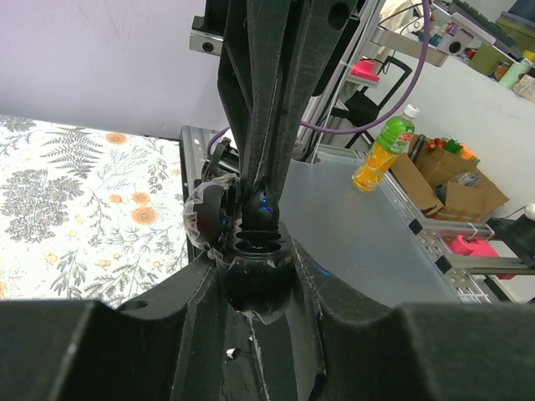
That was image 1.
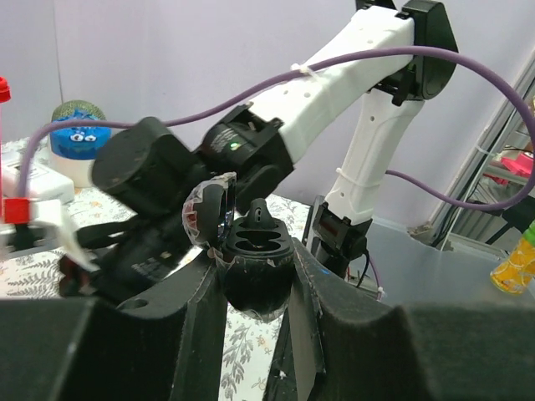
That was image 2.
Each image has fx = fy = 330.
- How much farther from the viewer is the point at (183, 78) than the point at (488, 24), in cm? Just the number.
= 18.8
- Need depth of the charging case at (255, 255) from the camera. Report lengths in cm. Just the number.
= 10.5
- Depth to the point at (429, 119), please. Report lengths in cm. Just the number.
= 70.0
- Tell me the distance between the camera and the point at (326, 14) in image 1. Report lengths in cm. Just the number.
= 12.3
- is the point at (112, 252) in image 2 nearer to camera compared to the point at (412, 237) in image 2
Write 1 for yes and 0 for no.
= 1
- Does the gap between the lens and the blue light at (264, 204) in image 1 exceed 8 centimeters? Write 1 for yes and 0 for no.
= 1
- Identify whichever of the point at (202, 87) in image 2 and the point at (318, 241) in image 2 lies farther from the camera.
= point at (202, 87) in image 2
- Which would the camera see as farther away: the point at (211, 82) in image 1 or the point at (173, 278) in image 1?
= point at (211, 82) in image 1
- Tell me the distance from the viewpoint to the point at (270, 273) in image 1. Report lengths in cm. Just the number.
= 10.4
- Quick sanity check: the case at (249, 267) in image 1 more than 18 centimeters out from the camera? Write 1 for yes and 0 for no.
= 0
